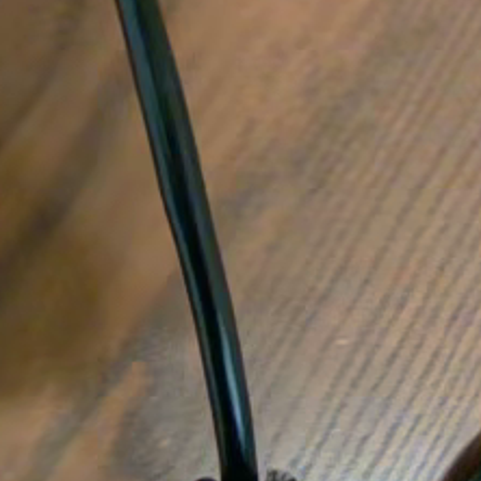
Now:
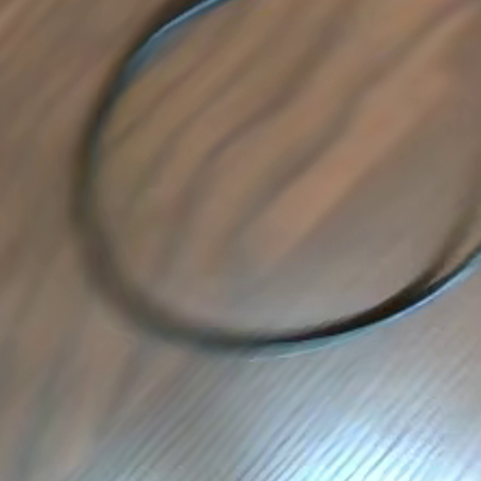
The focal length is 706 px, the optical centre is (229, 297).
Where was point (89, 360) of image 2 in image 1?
out of view
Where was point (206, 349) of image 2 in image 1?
out of view
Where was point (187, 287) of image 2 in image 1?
out of view
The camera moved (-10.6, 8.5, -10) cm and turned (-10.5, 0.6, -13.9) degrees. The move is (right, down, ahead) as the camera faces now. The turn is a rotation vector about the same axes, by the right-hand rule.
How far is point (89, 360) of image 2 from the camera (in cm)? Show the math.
Same point in image 1: out of view, so can't triangulate
Depth by eye ≈ 25.0 cm
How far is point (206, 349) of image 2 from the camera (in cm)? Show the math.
Same point in image 1: out of view, so can't triangulate
Depth by eye ≈ 25.4 cm
